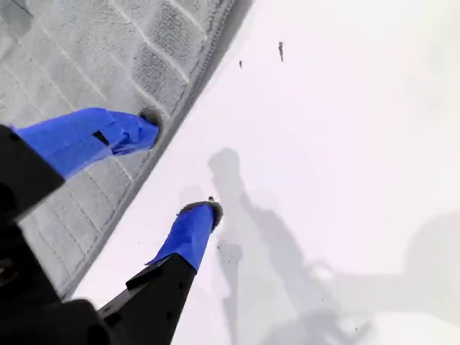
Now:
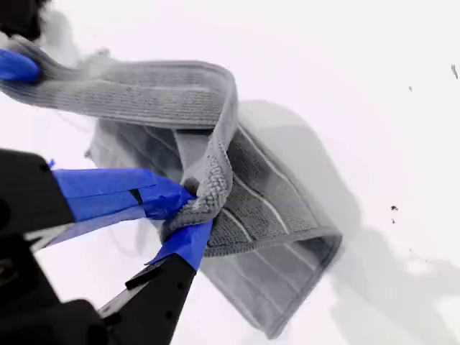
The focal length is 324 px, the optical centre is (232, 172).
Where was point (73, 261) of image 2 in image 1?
out of view
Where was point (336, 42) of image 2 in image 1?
out of view
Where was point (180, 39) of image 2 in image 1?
out of view
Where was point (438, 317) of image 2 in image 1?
[223, 292]
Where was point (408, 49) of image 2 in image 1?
out of view
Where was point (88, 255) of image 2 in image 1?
out of view
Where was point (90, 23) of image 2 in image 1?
out of view
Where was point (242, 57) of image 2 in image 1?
out of view
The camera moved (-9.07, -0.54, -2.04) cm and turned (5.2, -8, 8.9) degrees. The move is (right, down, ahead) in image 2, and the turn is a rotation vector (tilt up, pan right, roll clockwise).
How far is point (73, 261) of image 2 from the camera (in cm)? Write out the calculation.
Match in image 1: out of view, so can't triangulate
Depth by eye ≈ 42.6 cm
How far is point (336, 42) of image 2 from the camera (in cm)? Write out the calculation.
Match in image 1: out of view, so can't triangulate
Depth by eye ≈ 21.6 cm
